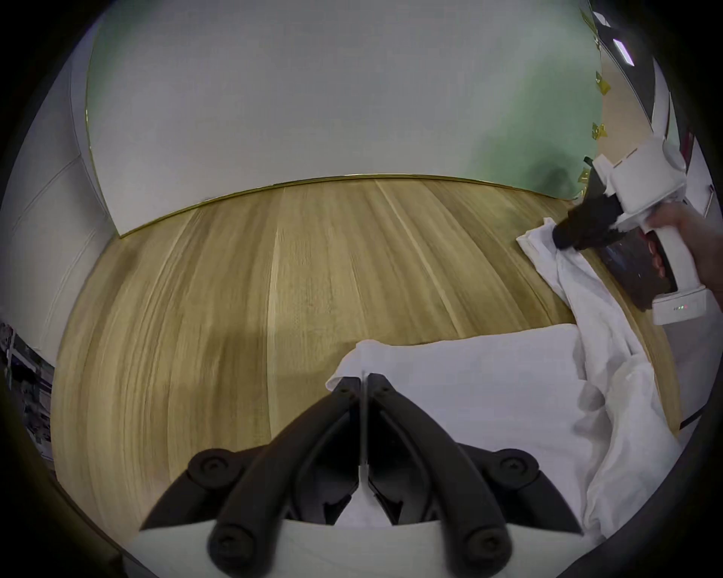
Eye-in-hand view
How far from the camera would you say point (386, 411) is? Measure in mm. About 79 mm.
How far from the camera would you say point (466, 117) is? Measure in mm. About 239 mm.
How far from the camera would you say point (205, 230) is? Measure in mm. About 209 mm.
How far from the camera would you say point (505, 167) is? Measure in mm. About 310 mm.
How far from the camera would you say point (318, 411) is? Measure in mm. About 76 mm.
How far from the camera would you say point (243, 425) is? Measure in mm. About 97 mm.
